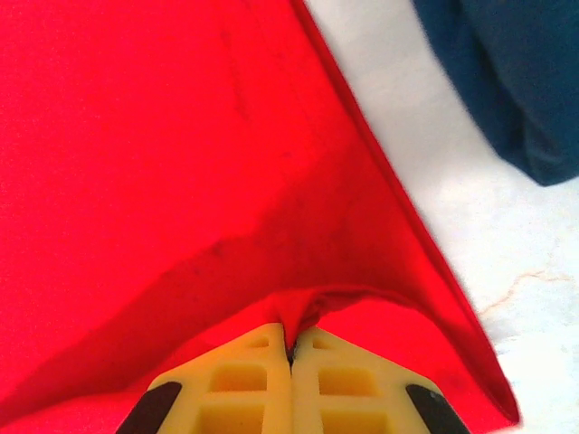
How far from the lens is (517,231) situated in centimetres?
11.8

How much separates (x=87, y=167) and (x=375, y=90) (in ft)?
0.411

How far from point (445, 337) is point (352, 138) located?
0.079 metres

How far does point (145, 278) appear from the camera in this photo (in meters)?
0.158

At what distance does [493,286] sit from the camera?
0.123m

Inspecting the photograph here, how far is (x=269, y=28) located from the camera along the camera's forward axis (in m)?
0.126

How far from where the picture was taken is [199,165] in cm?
14.3

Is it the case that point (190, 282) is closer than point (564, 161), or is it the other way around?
point (564, 161)

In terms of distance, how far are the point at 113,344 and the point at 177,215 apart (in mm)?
73

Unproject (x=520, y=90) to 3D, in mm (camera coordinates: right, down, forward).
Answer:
(60, -32, 90)

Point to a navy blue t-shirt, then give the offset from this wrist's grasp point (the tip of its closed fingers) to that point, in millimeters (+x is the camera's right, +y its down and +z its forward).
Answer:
(507, 81), offset (56, -69, -1)

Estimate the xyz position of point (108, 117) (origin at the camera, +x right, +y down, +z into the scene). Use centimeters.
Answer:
(-7.6, -4.2, 14.9)

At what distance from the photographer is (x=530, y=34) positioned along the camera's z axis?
8.3cm

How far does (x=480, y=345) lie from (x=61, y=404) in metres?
0.195

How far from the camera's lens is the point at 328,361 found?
0.236ft

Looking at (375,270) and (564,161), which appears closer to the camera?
(564,161)

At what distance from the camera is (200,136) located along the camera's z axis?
0.141 metres

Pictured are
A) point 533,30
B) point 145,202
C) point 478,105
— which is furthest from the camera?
point 145,202
